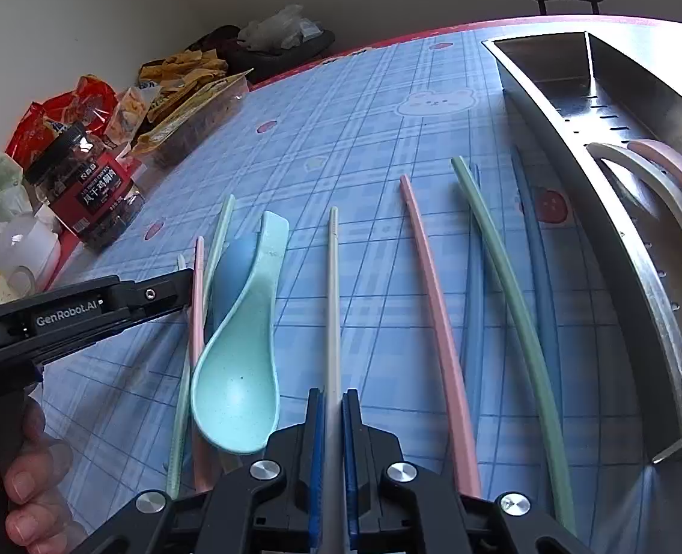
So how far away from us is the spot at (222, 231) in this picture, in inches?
Maybe 9.7 inches.
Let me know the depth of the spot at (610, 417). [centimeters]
The camera is 8.9 centimeters from the spot at (610, 417).
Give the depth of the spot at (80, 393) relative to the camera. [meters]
That's 0.210 meters.
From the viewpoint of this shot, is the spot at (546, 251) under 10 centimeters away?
no
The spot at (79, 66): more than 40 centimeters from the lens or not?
yes
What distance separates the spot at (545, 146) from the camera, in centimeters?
About 16.8 centimeters from the camera.
